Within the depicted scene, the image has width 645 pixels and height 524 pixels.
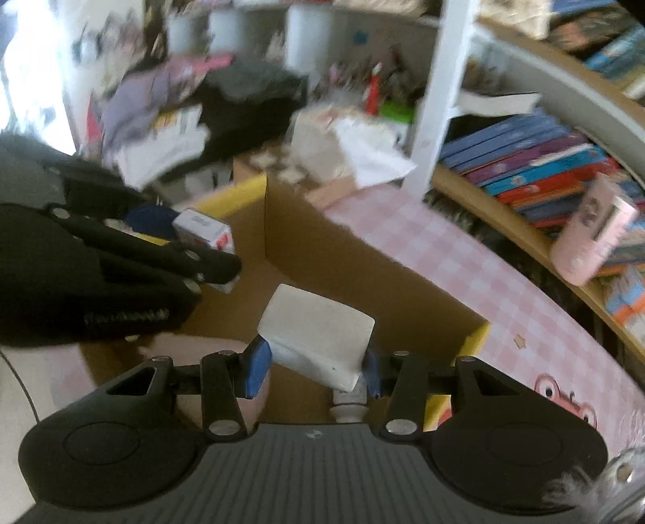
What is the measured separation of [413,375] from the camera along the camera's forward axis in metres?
0.08

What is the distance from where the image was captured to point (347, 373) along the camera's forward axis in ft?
0.39

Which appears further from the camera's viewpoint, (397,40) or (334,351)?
(397,40)

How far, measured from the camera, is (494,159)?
423 millimetres

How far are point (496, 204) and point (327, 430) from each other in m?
0.52

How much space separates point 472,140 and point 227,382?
1.762ft

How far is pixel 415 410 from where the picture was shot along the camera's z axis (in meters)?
0.06

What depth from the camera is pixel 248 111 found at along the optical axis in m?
0.58

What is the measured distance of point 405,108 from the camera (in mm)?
542

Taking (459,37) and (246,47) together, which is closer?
(459,37)

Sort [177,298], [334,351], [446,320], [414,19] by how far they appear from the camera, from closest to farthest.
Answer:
[177,298] → [334,351] → [446,320] → [414,19]

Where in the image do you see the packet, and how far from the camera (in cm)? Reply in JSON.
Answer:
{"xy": [319, 334], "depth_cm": 12.4}

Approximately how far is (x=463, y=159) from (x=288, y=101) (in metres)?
0.40

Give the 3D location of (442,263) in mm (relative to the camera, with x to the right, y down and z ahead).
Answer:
(179, -7, 390)

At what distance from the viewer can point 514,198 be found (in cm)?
42.6

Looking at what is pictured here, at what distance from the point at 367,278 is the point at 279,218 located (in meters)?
0.11

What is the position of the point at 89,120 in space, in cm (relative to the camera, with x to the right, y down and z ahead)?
(-168.6, -112.3, 159.7)

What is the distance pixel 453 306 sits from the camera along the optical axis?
195mm
